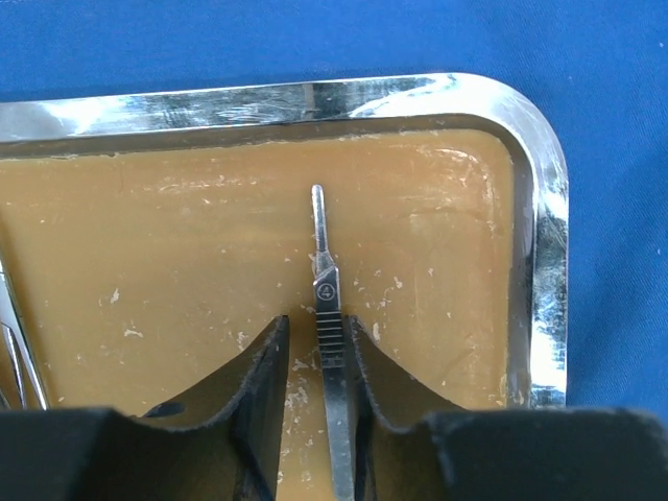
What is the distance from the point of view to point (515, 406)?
0.152m

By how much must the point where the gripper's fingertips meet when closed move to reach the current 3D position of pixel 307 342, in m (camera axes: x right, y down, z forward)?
(-0.004, 0.008, 0.002)

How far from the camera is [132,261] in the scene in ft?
0.474

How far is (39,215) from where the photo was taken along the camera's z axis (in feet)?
0.464

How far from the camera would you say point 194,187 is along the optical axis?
0.456ft

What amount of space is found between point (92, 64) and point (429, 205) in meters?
0.122

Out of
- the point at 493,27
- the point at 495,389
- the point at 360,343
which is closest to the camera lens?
the point at 360,343

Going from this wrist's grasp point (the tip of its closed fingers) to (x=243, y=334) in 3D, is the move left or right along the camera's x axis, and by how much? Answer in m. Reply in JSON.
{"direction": "left", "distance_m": 0.028}

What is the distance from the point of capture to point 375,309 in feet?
0.482

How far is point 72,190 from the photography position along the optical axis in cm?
13.9

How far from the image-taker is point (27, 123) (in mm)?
128

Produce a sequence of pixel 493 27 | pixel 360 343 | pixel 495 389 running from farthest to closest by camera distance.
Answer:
pixel 495 389 > pixel 493 27 > pixel 360 343

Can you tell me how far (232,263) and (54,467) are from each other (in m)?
0.116

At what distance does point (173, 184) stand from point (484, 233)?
109 mm

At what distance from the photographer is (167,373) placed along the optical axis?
15.3 cm

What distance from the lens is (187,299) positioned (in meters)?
0.147

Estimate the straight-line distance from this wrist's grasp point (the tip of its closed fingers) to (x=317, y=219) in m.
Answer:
0.037

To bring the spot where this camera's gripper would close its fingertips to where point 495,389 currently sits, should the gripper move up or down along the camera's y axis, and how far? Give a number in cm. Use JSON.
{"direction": "down", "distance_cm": 2.7}

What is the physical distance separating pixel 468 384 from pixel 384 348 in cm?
3.5

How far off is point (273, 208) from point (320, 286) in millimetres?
32

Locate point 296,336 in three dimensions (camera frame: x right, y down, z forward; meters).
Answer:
(-0.016, 0.030, 0.150)

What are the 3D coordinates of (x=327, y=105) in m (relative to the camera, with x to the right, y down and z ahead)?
(-0.004, -0.047, 0.128)

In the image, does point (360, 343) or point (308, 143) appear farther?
point (308, 143)

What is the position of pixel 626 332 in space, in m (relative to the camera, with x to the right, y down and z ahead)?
(0.108, 0.030, 0.151)

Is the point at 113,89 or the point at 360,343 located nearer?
the point at 360,343

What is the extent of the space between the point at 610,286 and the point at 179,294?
15.8 cm
